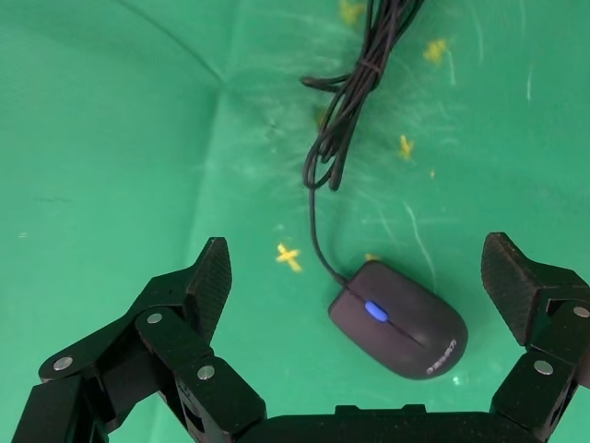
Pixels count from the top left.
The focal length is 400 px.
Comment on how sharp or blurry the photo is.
The photo is slightly soft, but the main objects are clear enough to make out.
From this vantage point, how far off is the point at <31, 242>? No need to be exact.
9 in
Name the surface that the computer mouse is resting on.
a green sheet
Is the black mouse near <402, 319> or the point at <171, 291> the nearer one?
The point at <171, 291>
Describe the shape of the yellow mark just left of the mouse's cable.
It is shaped like a small cross.
